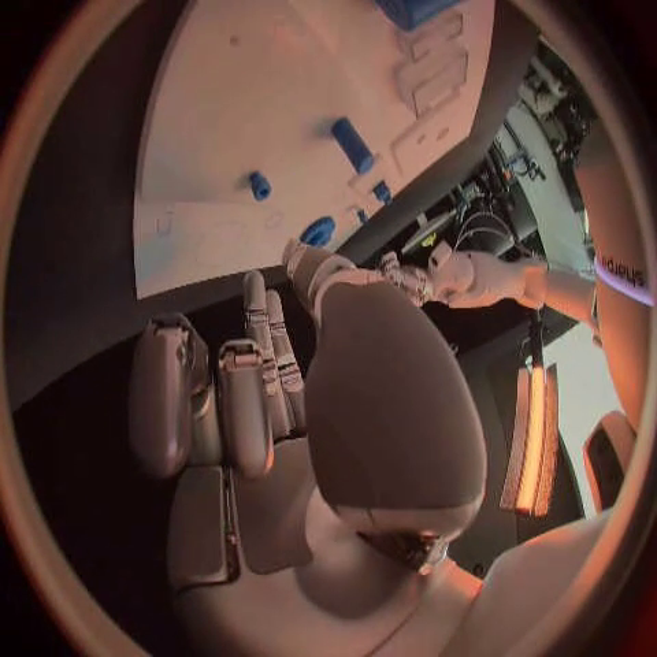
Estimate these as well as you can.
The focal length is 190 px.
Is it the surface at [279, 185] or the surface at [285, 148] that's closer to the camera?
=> surface at [285, 148]
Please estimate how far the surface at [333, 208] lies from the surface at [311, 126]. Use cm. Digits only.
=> 14.2
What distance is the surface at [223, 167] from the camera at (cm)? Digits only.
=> 10.1
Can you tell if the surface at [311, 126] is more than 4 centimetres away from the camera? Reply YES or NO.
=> YES
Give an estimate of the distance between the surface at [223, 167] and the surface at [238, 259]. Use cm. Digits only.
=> 12.5
